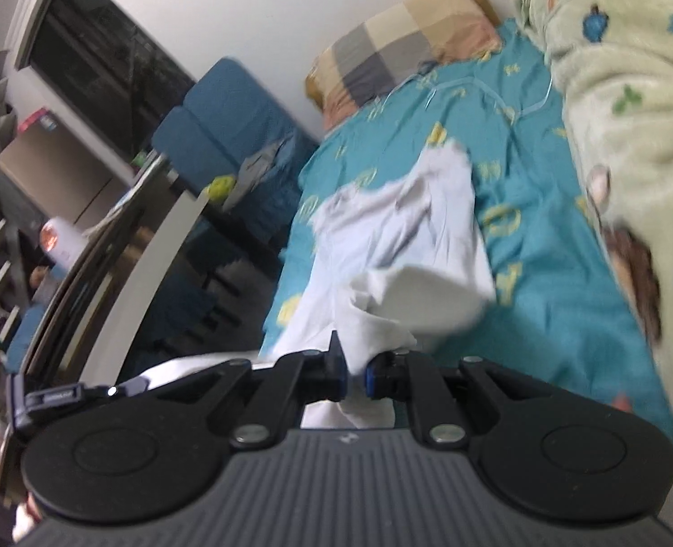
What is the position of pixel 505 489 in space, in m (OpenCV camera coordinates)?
(0.027, 0.035, 0.041)

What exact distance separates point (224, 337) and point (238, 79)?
1283mm

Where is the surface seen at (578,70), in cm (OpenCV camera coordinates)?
(31.3, -26.0, 28.9)

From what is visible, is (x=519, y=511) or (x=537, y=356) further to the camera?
(x=537, y=356)

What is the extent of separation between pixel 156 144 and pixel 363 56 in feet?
4.01

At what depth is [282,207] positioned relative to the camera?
1371mm

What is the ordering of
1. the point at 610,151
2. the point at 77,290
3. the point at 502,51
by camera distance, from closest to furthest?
the point at 610,151 → the point at 77,290 → the point at 502,51

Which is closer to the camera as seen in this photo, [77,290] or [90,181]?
[77,290]

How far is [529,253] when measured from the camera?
0.34 m

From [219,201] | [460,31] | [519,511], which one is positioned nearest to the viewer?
[519,511]

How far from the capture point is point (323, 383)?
0.09 m

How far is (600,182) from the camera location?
23.5cm

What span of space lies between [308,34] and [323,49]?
101 millimetres

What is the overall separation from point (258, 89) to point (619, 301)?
5.248 feet

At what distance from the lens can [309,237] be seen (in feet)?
2.53

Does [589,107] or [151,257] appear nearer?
[589,107]

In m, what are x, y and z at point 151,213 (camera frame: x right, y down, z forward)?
(-0.624, -0.191, 0.995)

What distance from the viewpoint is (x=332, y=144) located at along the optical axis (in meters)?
1.01

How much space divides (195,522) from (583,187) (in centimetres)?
45.2

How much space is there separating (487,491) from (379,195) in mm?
558

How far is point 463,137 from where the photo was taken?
1.999ft

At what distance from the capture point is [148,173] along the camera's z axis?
0.88 m

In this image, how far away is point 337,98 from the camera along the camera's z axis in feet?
3.69
